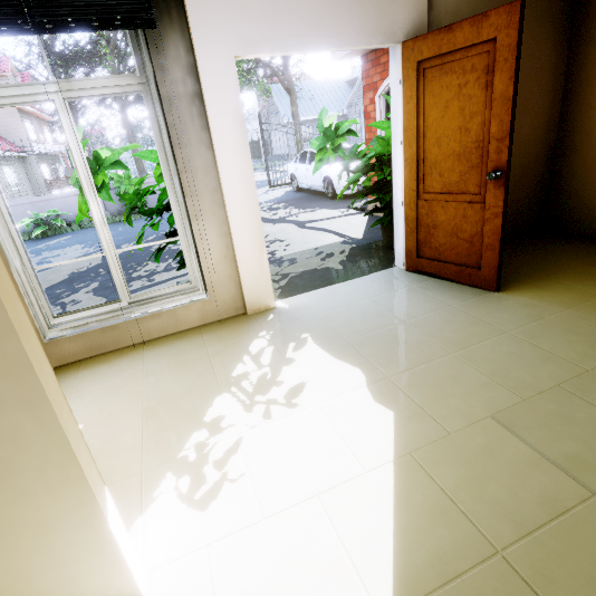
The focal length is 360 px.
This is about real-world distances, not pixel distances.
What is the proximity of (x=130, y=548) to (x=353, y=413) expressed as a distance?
3.99ft

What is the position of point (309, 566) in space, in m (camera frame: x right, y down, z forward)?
(0.04, 1.00, 1.38)

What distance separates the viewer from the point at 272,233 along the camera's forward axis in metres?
7.62

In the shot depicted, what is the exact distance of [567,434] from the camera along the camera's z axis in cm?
178

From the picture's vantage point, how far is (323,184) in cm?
1078

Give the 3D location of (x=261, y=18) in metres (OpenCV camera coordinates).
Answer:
(-0.27, -2.09, 2.58)

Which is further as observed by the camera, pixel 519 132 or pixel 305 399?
pixel 519 132

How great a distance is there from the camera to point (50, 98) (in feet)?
7.62

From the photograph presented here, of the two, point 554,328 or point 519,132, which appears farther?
point 519,132

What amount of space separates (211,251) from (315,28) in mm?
1968

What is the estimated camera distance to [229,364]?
2.66 metres

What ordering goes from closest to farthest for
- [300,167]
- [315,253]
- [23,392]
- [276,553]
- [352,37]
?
[23,392] < [276,553] < [352,37] < [315,253] < [300,167]

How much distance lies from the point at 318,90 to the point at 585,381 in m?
36.7

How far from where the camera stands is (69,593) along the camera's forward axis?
1181 millimetres

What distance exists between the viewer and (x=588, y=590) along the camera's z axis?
1.23 metres

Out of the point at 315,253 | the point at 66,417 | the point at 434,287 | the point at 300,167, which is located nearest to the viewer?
the point at 66,417

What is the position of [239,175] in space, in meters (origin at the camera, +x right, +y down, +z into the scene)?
(-0.49, -1.02, 2.91)

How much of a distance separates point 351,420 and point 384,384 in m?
0.37

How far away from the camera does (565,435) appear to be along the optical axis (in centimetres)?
177

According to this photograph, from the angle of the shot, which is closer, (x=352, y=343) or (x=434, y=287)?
(x=352, y=343)

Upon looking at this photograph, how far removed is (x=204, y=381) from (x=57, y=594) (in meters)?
1.40

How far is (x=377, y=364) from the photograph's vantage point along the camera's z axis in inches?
96.2

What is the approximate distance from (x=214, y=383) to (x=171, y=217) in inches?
89.2
